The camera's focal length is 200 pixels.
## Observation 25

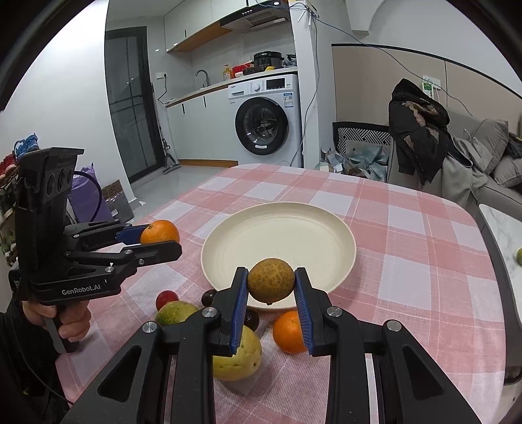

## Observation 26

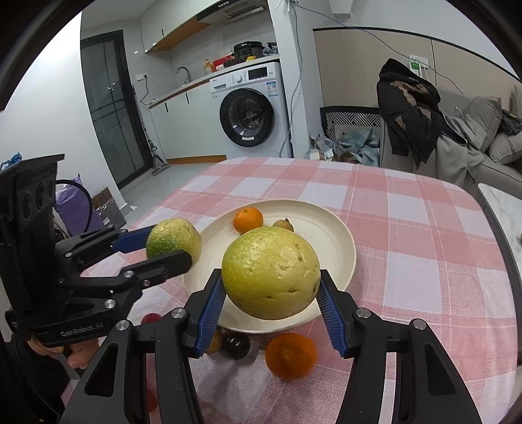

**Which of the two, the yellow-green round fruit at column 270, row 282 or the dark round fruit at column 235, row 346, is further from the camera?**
the dark round fruit

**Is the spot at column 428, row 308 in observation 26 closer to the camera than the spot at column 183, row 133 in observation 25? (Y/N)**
Y

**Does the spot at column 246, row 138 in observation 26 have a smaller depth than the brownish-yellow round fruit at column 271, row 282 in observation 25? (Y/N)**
N

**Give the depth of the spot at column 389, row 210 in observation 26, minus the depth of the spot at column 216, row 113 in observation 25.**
-1.43 m

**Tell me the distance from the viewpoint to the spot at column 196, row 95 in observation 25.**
1.72 m

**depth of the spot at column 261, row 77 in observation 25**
1.24 m

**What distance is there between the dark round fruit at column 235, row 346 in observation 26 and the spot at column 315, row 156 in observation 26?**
1.27 m

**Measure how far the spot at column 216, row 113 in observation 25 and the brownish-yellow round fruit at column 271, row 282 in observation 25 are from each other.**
2.02 m

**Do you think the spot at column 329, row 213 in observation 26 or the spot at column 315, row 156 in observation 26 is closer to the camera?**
the spot at column 329, row 213 in observation 26

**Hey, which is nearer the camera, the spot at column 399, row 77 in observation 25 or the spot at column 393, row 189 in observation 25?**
the spot at column 393, row 189 in observation 25

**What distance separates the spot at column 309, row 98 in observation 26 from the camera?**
1.23 m

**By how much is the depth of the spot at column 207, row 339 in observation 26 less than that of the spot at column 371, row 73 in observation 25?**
1.11 m

